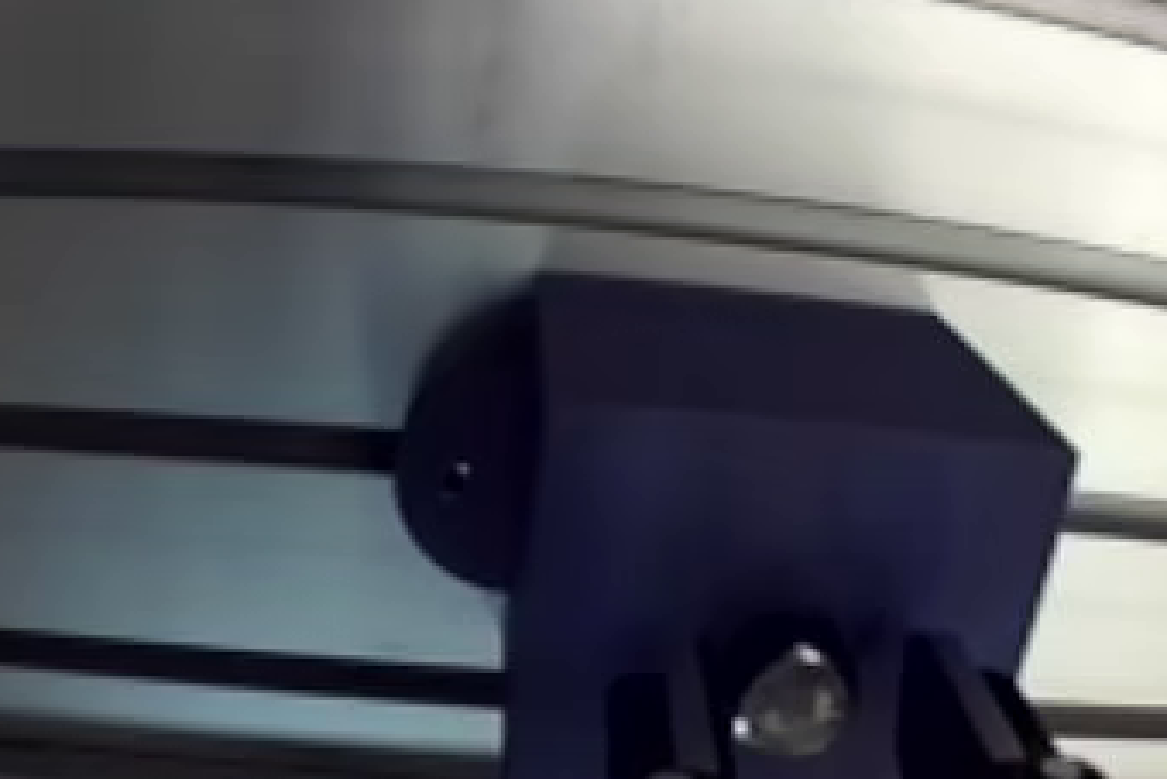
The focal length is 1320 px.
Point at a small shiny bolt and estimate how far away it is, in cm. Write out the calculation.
Pixel: (791, 712)
Edges: (755, 749), (835, 669)
Span in the image = √((835 − 755)² + (749 − 669)²) = 113 px
Actual span ≈ 1.6 cm
Depth = focal length × actual span ÷ span in the image = 1320 × 1.6 ÷ 113 = 18.7 cm
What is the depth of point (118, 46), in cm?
20.6
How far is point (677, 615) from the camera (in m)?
0.180
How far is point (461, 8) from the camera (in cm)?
20.8
